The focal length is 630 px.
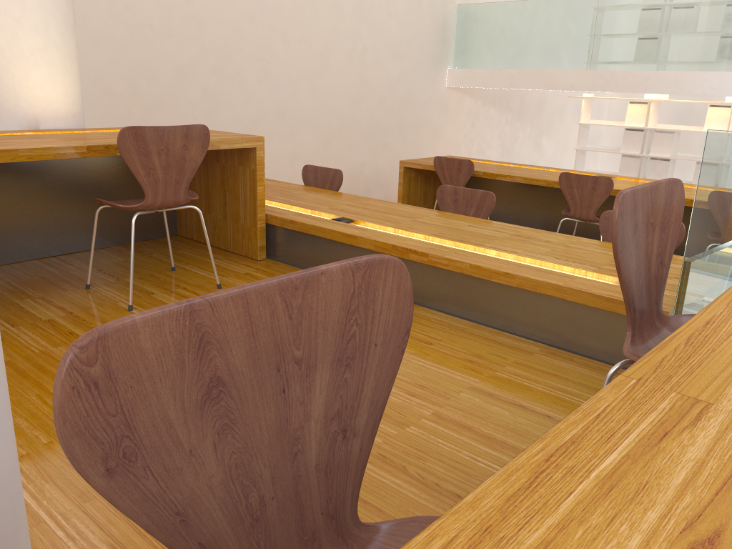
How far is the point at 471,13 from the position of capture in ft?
25.7

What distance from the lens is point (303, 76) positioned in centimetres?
637

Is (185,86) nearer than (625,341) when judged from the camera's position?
No

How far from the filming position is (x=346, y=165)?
23.3ft

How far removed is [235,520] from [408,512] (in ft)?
2.80

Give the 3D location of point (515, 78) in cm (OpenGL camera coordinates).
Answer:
(176, 231, -750)

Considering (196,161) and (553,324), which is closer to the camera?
(553,324)

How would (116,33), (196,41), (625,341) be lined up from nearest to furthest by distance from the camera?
(625,341), (116,33), (196,41)

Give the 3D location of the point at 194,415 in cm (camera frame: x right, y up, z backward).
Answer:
(-14, -12, -52)

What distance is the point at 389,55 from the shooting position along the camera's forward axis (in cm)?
723

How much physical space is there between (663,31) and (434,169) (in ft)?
10.4

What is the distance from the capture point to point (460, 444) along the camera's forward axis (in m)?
1.60

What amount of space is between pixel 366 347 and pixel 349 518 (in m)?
0.18

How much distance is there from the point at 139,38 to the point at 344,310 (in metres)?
5.12

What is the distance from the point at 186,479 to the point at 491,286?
194cm

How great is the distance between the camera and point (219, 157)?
3207mm

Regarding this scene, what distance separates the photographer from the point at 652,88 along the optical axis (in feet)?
21.3

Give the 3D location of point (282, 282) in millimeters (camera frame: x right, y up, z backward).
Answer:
(-77, -8, -587)

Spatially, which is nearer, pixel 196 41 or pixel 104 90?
pixel 104 90

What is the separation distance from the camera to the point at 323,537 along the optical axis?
0.64m

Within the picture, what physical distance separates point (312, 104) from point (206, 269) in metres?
3.93

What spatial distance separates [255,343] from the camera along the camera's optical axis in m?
0.57

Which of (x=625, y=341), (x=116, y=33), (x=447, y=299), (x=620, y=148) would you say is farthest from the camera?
(x=620, y=148)
